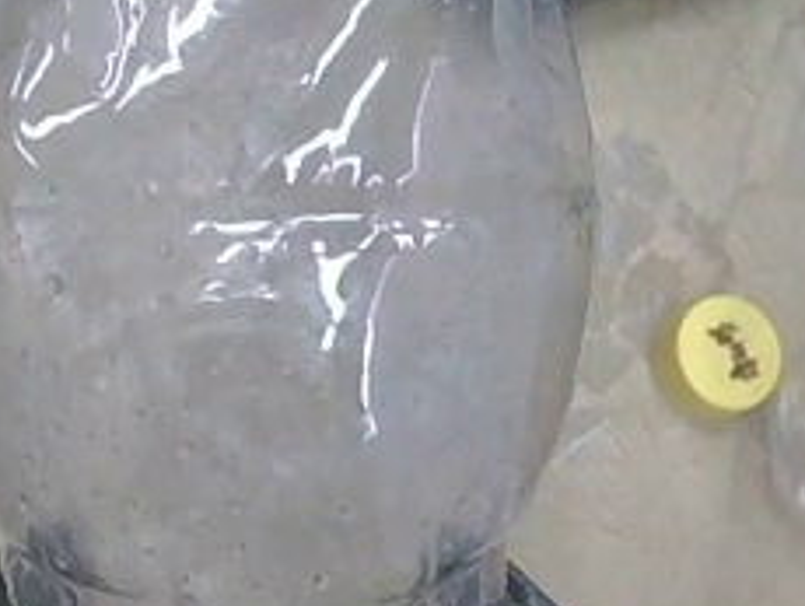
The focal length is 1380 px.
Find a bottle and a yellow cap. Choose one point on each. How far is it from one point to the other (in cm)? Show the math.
Bottle: at (264, 236), depth ≈ 8.4 cm
Yellow cap: at (715, 359), depth ≈ 33.5 cm
Gap in the image plane ≈ 10.8 cm
Depth gap = 33.5 - 8.4 = 25.1 cm
Distance = sqrt(gap in the image plane^2 + depth gap^2) = sqrt(10.8^2 + 25.1^2) = 27.3 cm
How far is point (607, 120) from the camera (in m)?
0.35
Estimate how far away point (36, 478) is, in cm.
9.0
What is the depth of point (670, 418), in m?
0.34
